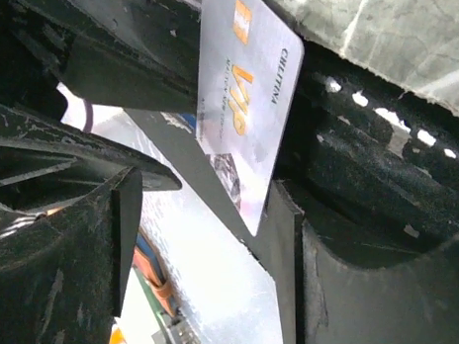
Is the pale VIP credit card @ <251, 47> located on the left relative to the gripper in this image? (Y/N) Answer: N.
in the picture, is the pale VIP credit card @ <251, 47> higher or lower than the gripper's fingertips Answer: Higher.
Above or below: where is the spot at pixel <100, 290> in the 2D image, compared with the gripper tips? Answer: Below.
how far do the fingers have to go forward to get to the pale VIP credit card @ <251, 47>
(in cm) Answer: 1.5 cm.
